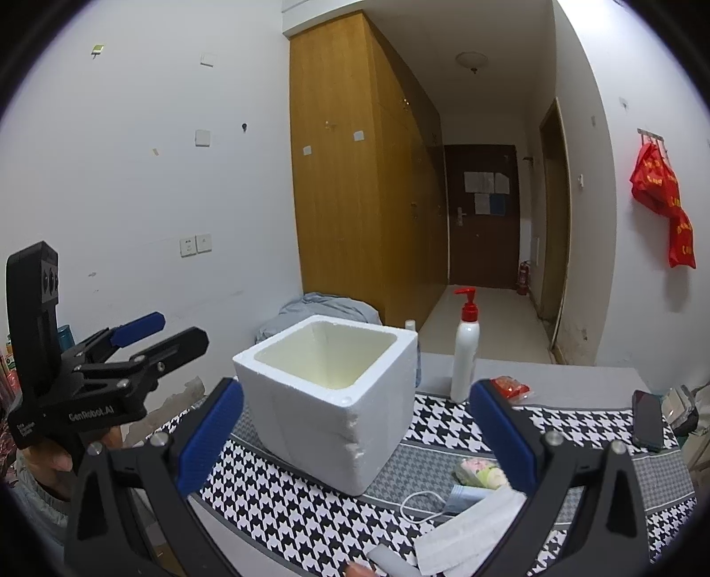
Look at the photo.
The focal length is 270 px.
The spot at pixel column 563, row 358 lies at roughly 59.5 inches from the camera.
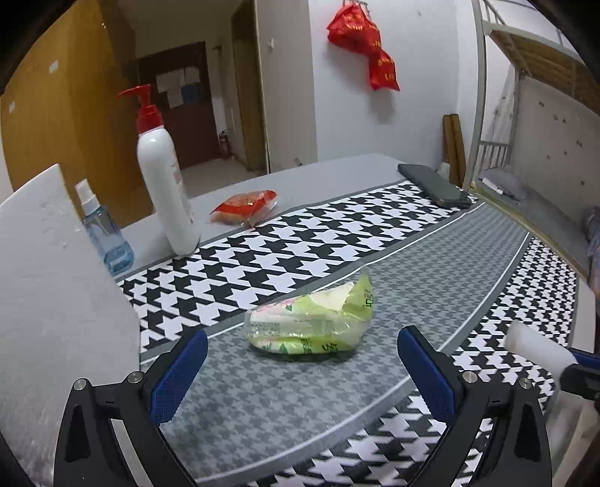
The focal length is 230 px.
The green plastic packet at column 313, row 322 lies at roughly 5.5 inches from the camera.
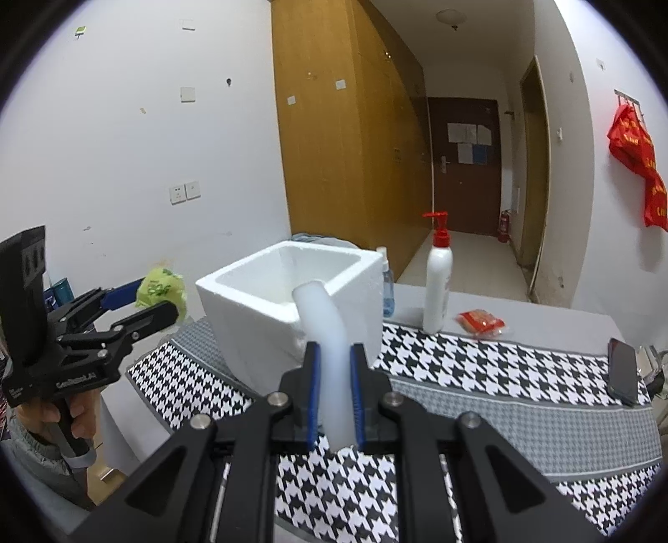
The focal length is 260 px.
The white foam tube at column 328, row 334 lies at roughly 5.1 inches from the camera.
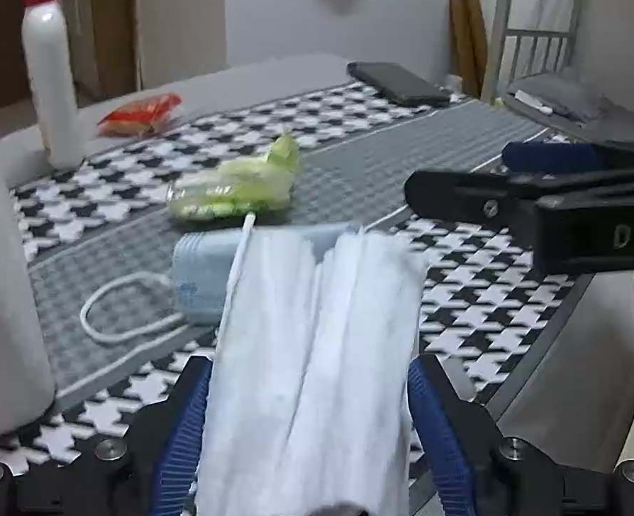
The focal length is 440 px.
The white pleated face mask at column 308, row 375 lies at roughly 4.7 inches from the camera.
